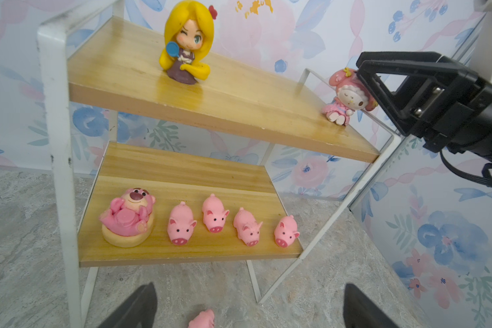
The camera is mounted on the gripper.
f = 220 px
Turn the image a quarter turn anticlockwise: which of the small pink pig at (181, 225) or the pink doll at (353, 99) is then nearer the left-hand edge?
the pink doll
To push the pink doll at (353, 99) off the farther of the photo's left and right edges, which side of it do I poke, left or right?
right
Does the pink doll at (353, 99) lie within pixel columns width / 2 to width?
yes
